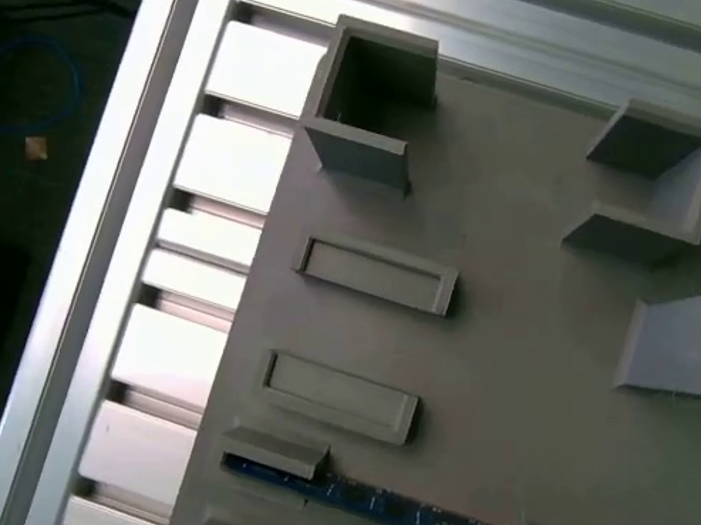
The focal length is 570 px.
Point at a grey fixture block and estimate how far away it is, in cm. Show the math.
Position in the image: (660, 155)
Edge pixels: (626, 258), (669, 110)
Span in pixels = sqrt((669 - 626)^2 + (258 - 110)^2) = 154 px
Physical span ≈ 5.0 cm
Distance = focal length * physical span / span in pixels = 570 * 5.0 / 154 = 18.5 cm
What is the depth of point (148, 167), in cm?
22.4
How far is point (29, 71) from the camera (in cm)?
107.8
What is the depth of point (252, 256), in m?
0.220
